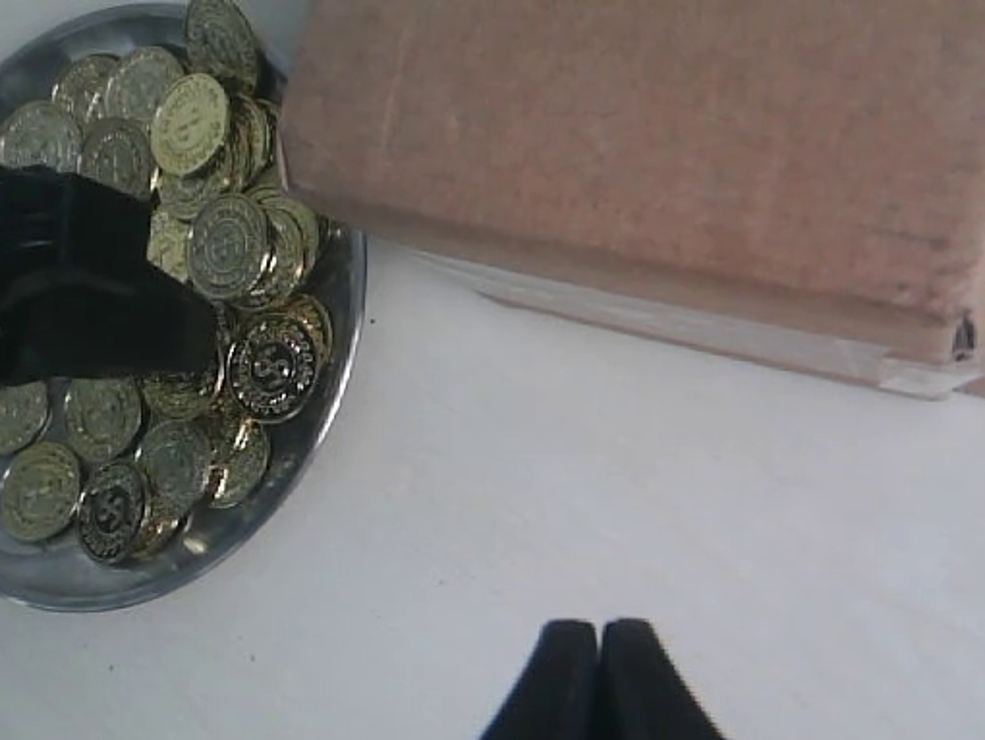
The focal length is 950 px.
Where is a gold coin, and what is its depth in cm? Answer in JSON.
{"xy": [192, 124], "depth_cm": 31.7}
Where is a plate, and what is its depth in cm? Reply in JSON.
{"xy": [53, 578], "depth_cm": 31.2}
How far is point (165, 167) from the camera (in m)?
0.32
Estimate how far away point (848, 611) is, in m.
0.24
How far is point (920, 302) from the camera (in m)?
0.14
